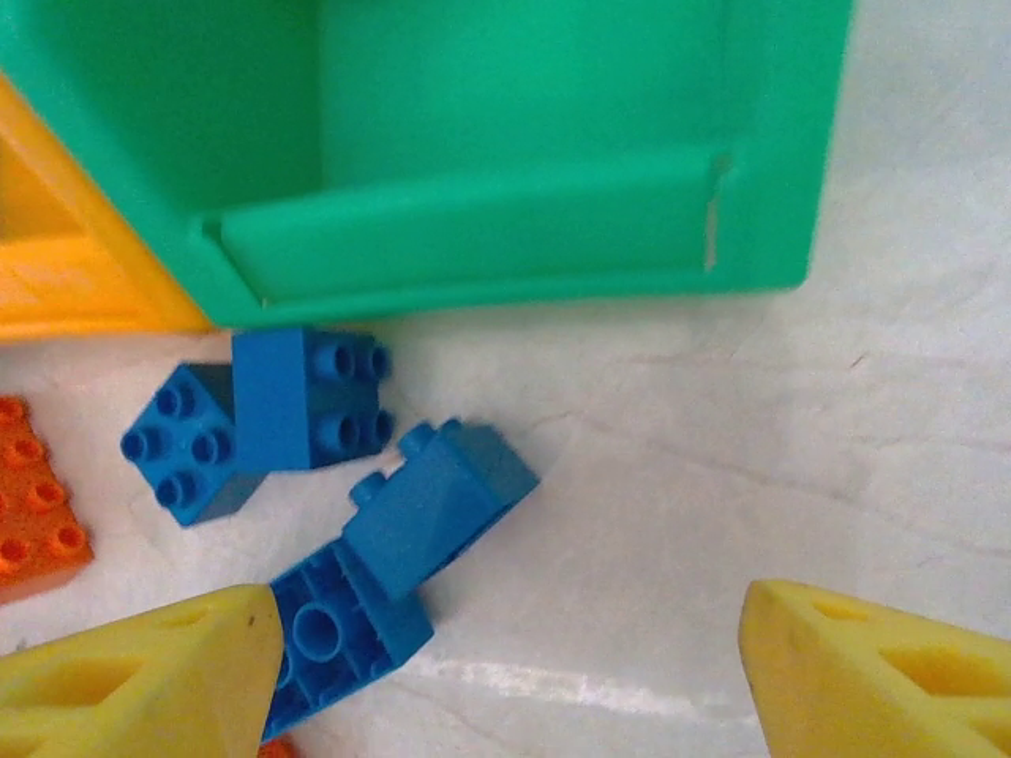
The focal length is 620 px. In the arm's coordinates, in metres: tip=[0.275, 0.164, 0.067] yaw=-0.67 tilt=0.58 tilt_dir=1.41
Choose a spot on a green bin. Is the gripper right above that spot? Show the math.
Green bin: at (522, 142)
Spot straight below the gripper: (578, 539)
Error right in the image ≈ -0.011 m
Error up in the image ≈ 0.092 m
Image right, in the arm's axes = (cos(yaw), sin(yaw)) = (cos(-0.67), sin(-0.67)) = (0.784, -0.621)
Image up, in the arm's axes = (-sin(yaw), cos(yaw)) = (0.621, 0.784)
Move = error right × image right + error up × image up = -0.011 × (0.784, -0.621) + 0.092 × (0.621, 0.784) = (0.049, 0.079) m
Goal = tip + move = (0.275, 0.164) + (0.049, 0.079) = (0.324, 0.243) m
Distance to move = √(0.049² + 0.079²) = 0.093 m
Lined up (within 0.02 m)? 0.093 ≥ 0.02, so no
